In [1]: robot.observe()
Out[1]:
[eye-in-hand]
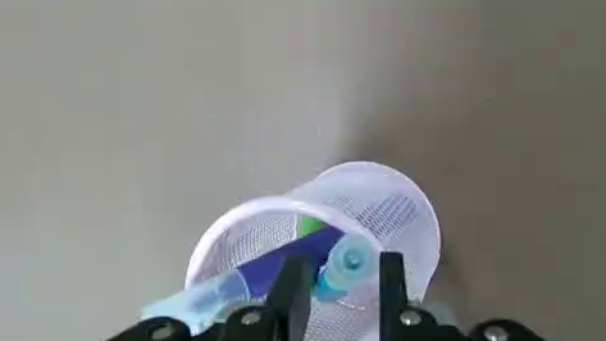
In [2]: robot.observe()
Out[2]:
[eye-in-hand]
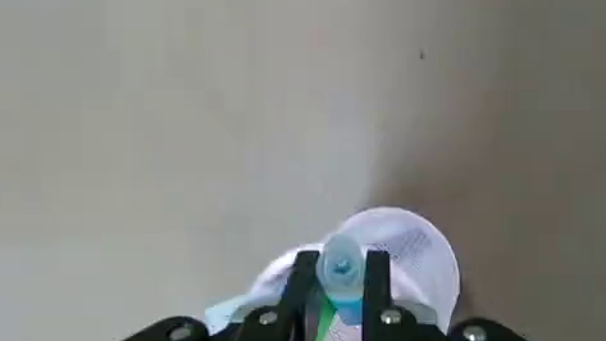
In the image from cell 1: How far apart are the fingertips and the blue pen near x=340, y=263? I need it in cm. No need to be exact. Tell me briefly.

The blue pen near x=340, y=263 is located 2 centimeters from the end effector's fingertips.

